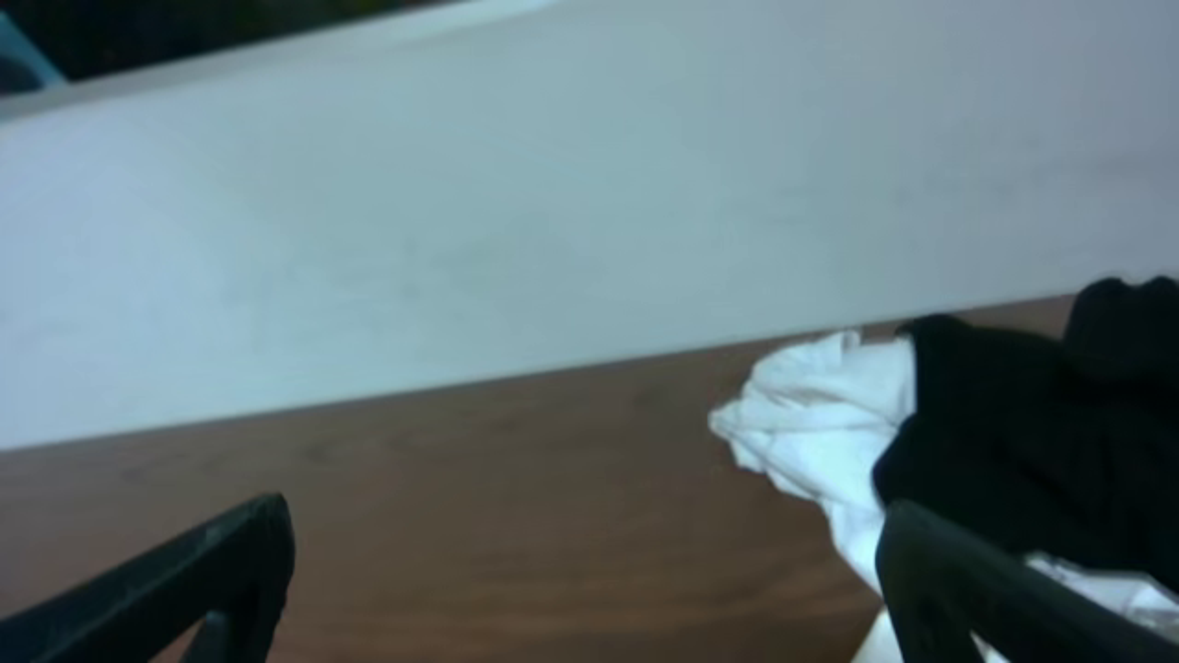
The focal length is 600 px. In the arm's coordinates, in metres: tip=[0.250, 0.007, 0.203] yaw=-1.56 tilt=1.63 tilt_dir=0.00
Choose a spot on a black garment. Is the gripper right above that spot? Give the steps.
Black garment: at (1034, 452)
Spot straight below the gripper: below the picture
Offset right in the picture ≈ 0.212 m
Offset up in the picture ≈ 0.204 m
Picture right, in the arm's axes = (cos(yaw), sin(yaw)) = (cos(-1.56), sin(-1.56)) = (0.011, -1.000)
Picture up, in the arm's axes = (-sin(yaw), cos(yaw)) = (1.000, 0.011)
Move = offset right × picture right + offset up × picture up = 0.212 × (0.011, -1.000) + 0.204 × (1.000, 0.011) = (0.206, -0.210) m
Target = tip + move = (0.250, 0.007) + (0.206, -0.210) = (0.456, -0.203) m
Length of the move = √(0.206² + (-0.210)²) = 0.294 m
Lined up (within 0.02 m)? 0.294 ≥ 0.02, so no
